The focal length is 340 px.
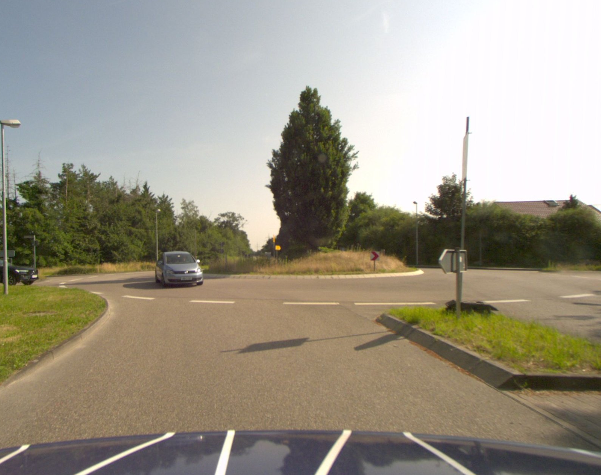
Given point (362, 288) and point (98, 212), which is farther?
point (98, 212)

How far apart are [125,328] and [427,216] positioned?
1504 inches

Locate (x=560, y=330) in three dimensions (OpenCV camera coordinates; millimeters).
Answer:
(5254, 1977, 8329)

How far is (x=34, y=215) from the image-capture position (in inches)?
1441

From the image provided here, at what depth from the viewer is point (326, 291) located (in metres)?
13.6

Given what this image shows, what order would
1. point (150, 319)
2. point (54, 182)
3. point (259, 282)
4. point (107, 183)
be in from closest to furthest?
point (150, 319) → point (259, 282) → point (54, 182) → point (107, 183)

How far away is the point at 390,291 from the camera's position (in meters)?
14.0

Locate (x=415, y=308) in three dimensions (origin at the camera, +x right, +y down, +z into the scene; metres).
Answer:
(3.08, 2.02, 10.40)

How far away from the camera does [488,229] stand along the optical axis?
123ft

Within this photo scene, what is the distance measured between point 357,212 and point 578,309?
143ft

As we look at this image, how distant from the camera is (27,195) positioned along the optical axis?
3874 centimetres

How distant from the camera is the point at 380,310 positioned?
9900 millimetres

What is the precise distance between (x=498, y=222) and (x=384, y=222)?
10.3 meters

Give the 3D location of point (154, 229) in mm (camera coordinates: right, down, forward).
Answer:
(-24540, -1415, 53703)

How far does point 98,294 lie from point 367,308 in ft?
34.0

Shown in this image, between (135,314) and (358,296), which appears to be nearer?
(135,314)

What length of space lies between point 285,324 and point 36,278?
16994 mm

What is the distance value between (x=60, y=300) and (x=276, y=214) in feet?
55.3

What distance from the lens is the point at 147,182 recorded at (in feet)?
235

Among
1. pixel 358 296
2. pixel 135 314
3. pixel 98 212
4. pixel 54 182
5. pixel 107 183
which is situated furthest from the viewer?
pixel 107 183

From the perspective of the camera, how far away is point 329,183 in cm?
2227

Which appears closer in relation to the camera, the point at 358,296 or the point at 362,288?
the point at 358,296

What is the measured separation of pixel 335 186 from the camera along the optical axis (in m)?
22.5
